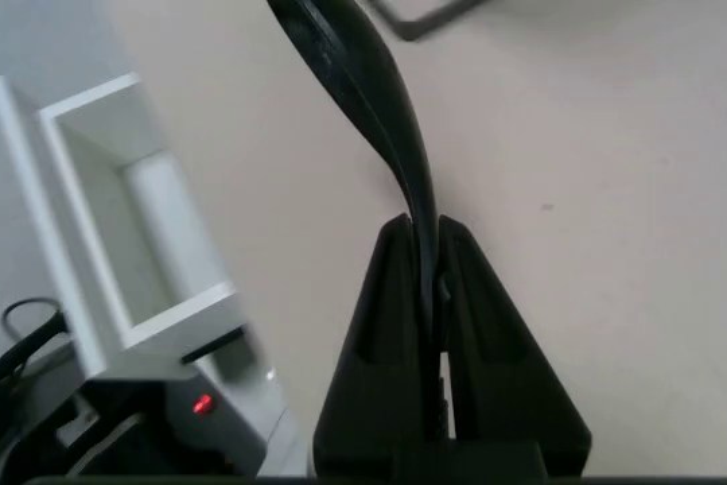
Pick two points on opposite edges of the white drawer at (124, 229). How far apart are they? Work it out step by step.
Actual span ≈ 38.1 cm
Opposite edges: (78, 94), (175, 377)
Span in pixels = √((175 - 78)² + (377 - 94)²) = 299 px
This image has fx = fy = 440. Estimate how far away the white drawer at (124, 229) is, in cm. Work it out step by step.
Distance from the camera = focal length × actual span / span in pixels = 440 × 38.1 / 299 = 56.1 cm
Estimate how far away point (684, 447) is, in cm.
17.8
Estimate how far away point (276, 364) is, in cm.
18.1
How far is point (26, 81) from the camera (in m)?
1.12
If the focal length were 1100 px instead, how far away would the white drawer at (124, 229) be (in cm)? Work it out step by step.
Distance from the camera = focal length × actual span / span in pixels = 1100 × 38.1 / 299 = 140.2 cm
